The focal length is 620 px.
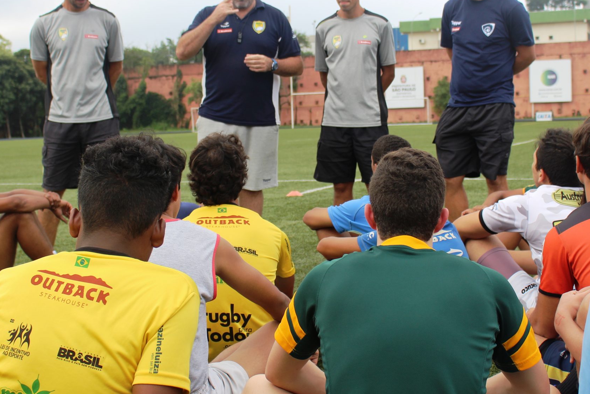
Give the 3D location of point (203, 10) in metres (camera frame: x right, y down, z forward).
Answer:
(-0.79, -1.62, 5.37)

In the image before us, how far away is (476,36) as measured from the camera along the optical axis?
5550 mm

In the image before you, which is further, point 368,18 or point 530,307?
point 368,18

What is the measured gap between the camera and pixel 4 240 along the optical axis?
4.21m

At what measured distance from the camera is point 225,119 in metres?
5.29

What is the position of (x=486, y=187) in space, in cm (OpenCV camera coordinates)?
(292, -14, 937)

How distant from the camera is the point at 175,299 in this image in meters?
1.51

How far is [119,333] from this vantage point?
1439mm

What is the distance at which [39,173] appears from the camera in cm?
1515

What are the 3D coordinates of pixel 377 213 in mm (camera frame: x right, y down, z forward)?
(233, 46, 1742)

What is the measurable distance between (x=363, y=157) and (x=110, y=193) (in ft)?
14.4

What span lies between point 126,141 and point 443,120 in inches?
172

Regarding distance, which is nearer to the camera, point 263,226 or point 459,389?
point 459,389

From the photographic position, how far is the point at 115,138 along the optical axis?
5.67ft

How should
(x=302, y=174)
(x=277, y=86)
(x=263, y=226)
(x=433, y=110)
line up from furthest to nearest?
(x=433, y=110) → (x=302, y=174) → (x=277, y=86) → (x=263, y=226)

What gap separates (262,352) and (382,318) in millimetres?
1347

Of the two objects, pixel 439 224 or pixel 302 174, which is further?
pixel 302 174

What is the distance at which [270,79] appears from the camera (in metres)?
5.40

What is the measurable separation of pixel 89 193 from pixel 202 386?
0.96 metres

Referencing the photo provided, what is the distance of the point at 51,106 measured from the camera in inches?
224

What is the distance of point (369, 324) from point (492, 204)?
259 centimetres

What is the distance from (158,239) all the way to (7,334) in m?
0.44

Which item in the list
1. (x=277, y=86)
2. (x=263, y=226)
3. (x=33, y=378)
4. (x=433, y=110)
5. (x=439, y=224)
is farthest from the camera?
(x=433, y=110)
